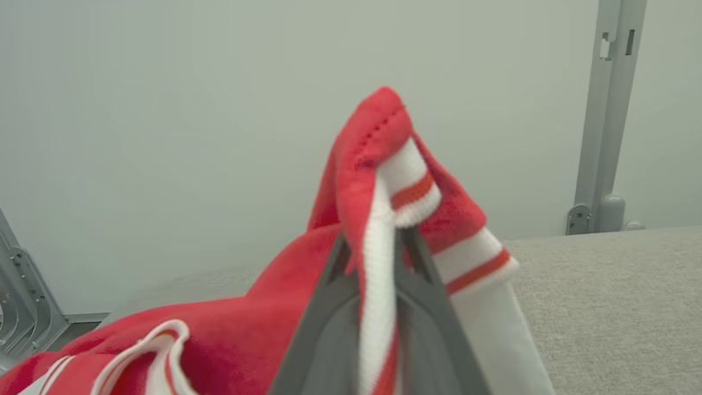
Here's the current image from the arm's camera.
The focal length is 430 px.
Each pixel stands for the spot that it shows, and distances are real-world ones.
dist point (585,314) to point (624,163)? Approximately 18.3 inches
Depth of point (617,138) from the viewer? Approximately 24.6 inches
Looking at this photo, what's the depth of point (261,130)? Approximately 25.4 inches
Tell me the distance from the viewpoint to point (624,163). Approximately 25.4 inches
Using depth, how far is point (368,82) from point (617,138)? Approximately 15.3 inches
